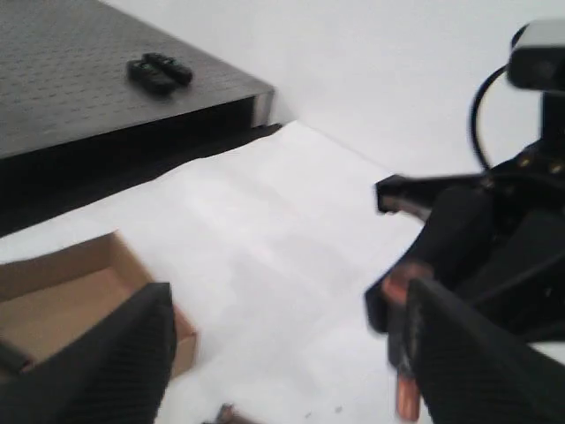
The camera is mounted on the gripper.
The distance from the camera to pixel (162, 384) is 109 mm.
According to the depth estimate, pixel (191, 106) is 585 mm from the camera.
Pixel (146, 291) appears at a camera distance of 108 mm.
